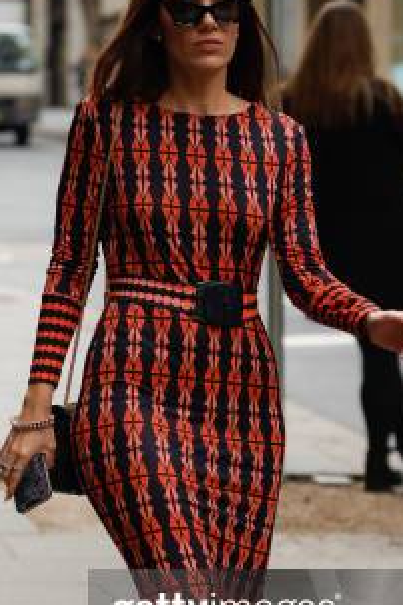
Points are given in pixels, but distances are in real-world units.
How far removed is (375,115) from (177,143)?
5.07 meters

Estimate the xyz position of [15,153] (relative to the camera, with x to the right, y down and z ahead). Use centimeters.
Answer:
(-295, -236, 4014)

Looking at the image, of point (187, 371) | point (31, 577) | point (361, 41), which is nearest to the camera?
point (187, 371)

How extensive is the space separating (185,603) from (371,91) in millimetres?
5347

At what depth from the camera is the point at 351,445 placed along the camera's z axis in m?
11.1

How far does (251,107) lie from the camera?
15.3ft

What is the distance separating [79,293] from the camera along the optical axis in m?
4.64

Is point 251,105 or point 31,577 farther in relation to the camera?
point 31,577

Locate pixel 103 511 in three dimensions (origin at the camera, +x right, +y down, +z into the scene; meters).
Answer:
(-0.17, 0.37, 4.49)

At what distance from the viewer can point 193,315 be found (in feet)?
14.7

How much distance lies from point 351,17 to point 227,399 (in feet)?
16.2

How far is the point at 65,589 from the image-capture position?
7574 millimetres

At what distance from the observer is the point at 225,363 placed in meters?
4.48

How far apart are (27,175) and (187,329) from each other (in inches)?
1146

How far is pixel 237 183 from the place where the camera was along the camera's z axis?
14.9ft

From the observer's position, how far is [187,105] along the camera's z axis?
4609 mm

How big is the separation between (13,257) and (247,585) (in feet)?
54.5

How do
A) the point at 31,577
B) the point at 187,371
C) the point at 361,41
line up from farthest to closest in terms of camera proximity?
the point at 361,41 > the point at 31,577 > the point at 187,371

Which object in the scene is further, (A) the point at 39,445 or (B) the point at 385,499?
(B) the point at 385,499

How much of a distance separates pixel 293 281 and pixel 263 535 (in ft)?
1.58

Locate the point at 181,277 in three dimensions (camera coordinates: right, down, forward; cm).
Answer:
(-4, -4, 450)

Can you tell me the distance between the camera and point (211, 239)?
14.8 ft

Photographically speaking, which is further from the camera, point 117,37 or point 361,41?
point 361,41
